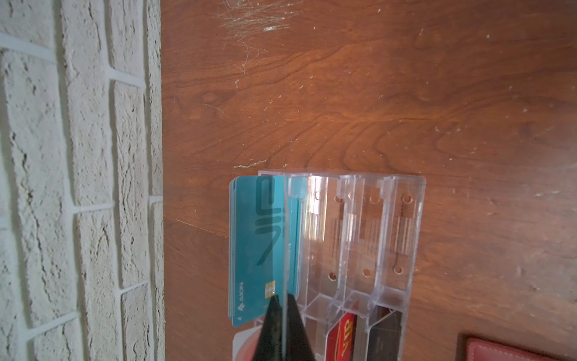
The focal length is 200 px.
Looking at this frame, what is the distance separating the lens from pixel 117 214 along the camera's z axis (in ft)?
1.005

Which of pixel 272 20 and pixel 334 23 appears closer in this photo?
pixel 334 23

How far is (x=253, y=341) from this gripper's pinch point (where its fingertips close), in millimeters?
71

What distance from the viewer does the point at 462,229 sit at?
16.4 cm

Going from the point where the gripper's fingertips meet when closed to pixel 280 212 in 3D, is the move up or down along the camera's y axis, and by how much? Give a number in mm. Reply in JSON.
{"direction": "up", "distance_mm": 35}

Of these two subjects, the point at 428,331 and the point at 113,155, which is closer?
the point at 428,331

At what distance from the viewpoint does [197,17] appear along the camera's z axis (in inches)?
10.83

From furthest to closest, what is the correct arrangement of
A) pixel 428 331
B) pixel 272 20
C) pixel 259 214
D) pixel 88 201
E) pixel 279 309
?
pixel 88 201, pixel 272 20, pixel 428 331, pixel 259 214, pixel 279 309

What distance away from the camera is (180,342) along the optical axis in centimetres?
36.8

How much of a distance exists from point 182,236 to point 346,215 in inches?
10.64

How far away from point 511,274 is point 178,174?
392 mm

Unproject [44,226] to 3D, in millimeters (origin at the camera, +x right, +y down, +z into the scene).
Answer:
(-289, 43, 243)

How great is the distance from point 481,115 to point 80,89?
0.424 meters

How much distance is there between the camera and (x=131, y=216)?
32.2cm

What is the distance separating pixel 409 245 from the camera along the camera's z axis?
0.595 ft

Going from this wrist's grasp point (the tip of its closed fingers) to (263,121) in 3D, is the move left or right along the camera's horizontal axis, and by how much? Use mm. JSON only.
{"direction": "left", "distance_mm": 23}

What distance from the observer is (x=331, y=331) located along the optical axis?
0.149 metres

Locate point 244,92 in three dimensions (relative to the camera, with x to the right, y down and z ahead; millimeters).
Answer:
(-47, -111, 251)

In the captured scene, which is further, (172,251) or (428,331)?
(172,251)

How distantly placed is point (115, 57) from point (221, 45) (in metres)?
0.154

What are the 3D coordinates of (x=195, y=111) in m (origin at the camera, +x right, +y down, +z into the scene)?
(-0.127, -0.104, 0.294)

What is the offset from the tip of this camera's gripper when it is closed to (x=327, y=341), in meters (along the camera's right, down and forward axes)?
(0.033, 0.053, 0.052)

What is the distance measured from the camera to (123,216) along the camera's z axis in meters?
0.313

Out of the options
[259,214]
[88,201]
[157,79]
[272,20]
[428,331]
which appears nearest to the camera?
[259,214]

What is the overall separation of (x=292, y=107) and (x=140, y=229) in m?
0.310

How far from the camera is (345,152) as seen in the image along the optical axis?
20.1cm
